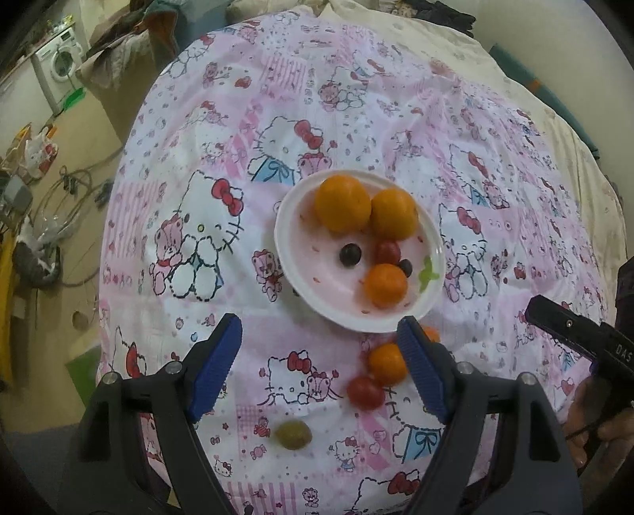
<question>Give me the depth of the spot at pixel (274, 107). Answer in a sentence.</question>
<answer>Looking through the camera, the spot at pixel (274, 107) is about 33.2 centimetres away.</answer>
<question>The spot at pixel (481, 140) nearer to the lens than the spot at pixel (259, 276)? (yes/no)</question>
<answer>no</answer>
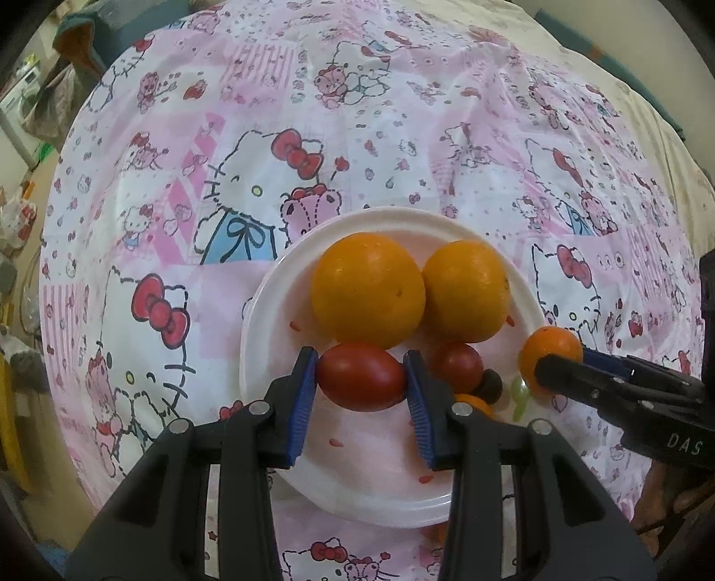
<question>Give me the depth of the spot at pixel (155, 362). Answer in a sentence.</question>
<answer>Looking through the camera, the spot at pixel (155, 362) is about 11.8 centimetres away.</answer>
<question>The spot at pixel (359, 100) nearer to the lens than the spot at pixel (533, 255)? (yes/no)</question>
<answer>no</answer>
